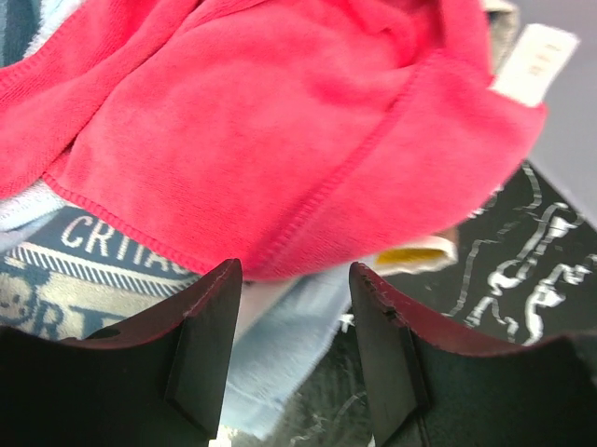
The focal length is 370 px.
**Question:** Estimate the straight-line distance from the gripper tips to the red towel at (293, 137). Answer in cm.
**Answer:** roughly 6.7 centimetres

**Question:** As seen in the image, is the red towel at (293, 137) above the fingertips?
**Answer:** yes

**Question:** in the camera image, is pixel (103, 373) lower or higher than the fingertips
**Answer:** lower

